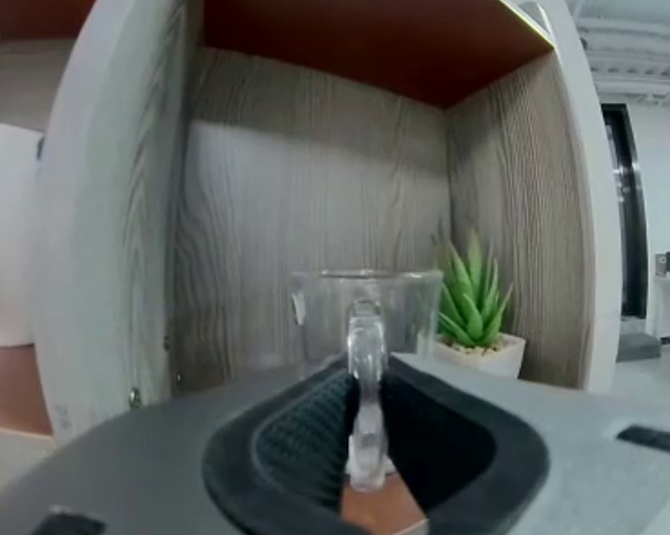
(1) From where this photo was taken, how far away is point <514, 19>? Report lengths in cm. Just the number.
Solution: 11.5
(2) What depth does the camera see point <336, 245> at? Report lengths in cm. Just the number.
Solution: 21.7
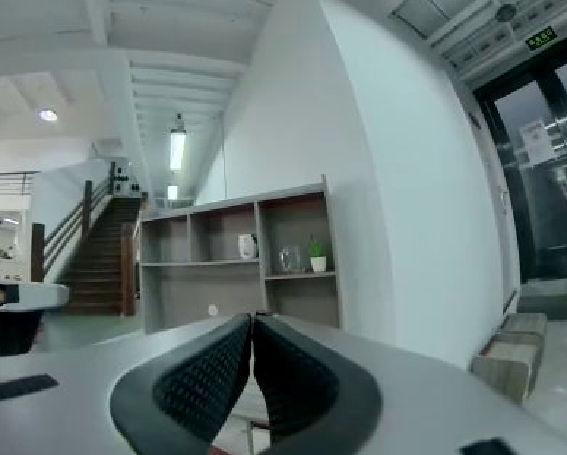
(3) From where this photo was taken, how far away is point <222, 155>? Report lengths in cm. Just the number.
Solution: 250.4
(4) What depth does the camera see point <141, 139> at? Report lengths in cm. Just the number.
Solution: 272.1
